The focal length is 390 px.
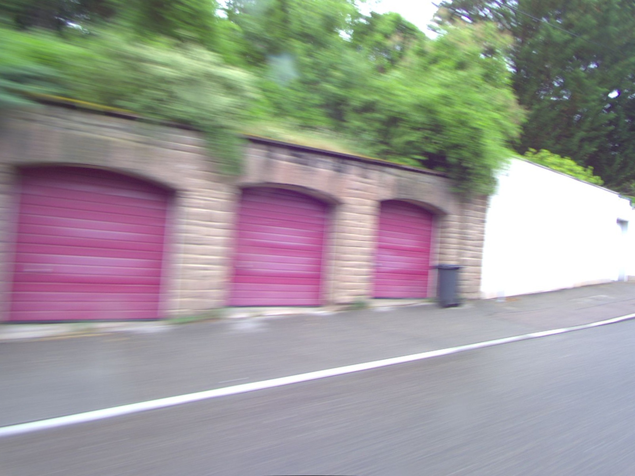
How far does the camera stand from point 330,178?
7.69 meters

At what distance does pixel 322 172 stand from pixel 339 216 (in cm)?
94

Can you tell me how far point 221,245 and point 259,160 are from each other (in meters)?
1.59

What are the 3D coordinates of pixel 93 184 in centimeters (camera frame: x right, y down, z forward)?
(-342, -78, 593)

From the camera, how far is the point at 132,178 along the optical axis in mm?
6211

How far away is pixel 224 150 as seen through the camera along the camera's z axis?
6370mm

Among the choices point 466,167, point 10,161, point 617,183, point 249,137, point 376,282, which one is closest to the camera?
point 10,161

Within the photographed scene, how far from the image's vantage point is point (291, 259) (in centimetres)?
774

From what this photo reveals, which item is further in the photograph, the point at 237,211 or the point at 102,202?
the point at 237,211

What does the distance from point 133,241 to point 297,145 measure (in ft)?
10.7

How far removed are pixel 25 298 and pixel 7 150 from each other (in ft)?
6.54

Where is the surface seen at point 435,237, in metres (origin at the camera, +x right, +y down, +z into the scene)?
(2.91, -0.01, 9.62)

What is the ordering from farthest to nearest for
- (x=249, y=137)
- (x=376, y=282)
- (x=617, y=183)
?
1. (x=617, y=183)
2. (x=376, y=282)
3. (x=249, y=137)

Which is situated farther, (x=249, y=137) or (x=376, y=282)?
(x=376, y=282)

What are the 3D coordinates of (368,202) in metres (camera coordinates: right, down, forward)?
(1.06, -0.70, 8.15)

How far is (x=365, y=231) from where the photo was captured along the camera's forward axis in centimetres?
814

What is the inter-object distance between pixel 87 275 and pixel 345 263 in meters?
4.53

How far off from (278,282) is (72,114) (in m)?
4.24

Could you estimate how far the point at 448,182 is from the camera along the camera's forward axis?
932 centimetres

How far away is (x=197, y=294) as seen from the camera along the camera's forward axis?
20.8 ft

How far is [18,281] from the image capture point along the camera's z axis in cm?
549

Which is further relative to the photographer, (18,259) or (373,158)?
(373,158)

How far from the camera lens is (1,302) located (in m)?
5.42
